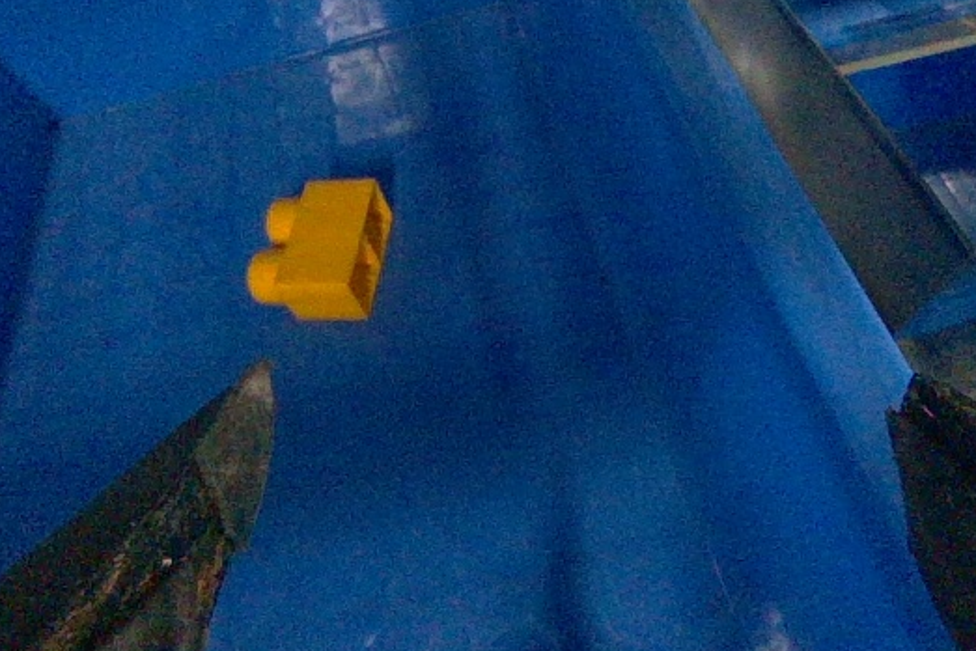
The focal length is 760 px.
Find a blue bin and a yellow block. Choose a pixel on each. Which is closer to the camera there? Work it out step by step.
Blue bin: at (594, 450), depth: about 30.9 cm
Yellow block: at (329, 232), depth: about 36.1 cm
Compare the depths: 30.9 < 36.1
Closer to the camera: blue bin
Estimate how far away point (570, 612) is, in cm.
27.5
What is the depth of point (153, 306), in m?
0.392
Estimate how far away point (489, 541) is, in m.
0.295
